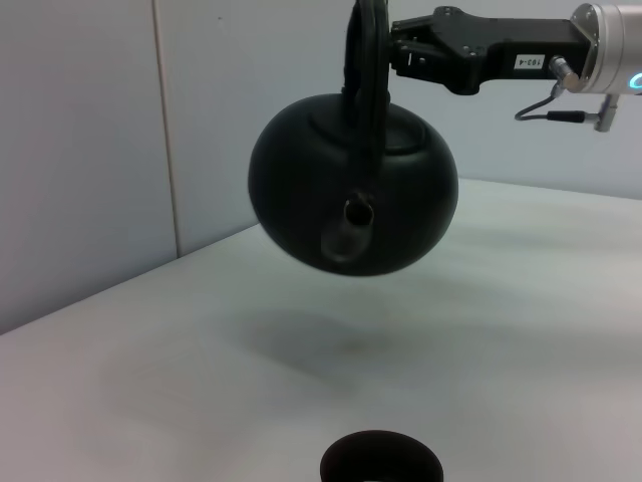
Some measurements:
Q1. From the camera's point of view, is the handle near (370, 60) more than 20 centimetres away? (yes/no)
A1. Yes.

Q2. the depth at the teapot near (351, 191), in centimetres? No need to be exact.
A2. 30 centimetres.

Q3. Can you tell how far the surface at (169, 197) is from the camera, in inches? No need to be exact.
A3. 22 inches.

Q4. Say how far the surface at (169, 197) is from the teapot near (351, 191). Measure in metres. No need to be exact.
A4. 0.29 metres.

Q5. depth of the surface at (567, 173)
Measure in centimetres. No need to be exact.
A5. 76 centimetres.

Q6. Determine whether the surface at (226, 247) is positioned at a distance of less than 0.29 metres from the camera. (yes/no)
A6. No.

